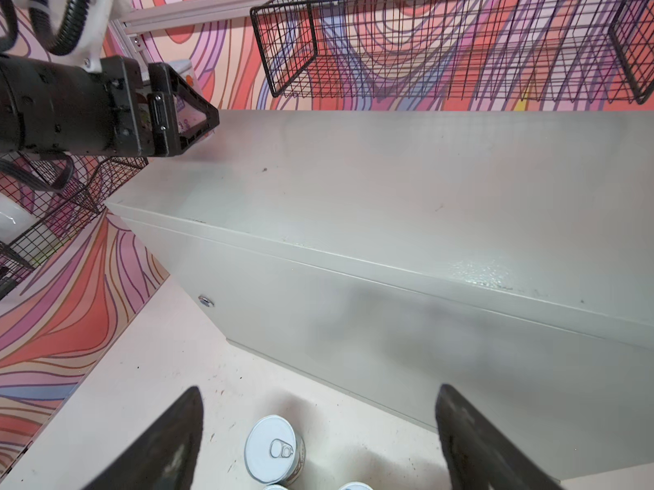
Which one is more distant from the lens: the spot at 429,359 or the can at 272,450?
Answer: can at 272,450
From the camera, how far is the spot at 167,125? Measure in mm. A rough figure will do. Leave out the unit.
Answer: 219
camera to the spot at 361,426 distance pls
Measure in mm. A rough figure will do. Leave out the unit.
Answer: 431
